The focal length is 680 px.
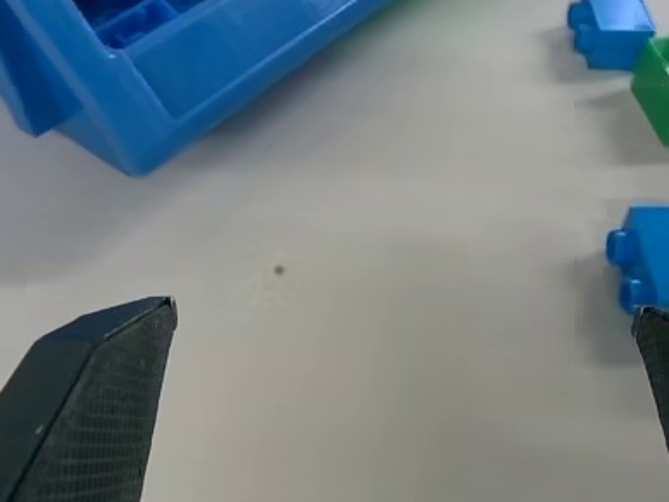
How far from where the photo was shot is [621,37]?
0.234 meters

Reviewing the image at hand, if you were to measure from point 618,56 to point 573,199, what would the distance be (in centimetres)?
7.1

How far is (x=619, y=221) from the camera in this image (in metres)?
0.194

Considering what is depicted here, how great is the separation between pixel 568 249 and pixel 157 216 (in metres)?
0.119

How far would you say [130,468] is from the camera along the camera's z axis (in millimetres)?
82

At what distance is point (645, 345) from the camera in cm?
10.0

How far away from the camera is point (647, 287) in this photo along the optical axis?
163mm

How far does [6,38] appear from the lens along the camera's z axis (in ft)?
0.629

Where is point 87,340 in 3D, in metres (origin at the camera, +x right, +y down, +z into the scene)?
(-0.028, 0.010, 0.077)

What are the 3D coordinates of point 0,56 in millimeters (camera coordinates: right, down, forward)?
(-93, -54, 194)

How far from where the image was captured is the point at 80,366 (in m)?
0.072

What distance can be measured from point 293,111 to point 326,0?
0.040 metres

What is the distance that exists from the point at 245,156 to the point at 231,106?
0.031m

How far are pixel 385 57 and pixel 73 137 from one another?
0.368 feet

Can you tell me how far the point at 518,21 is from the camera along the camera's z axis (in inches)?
10.41

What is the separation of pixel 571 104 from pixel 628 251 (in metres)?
0.076

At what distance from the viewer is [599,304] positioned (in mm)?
174

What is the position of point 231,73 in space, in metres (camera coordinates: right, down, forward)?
(-0.028, -0.048, 0.188)
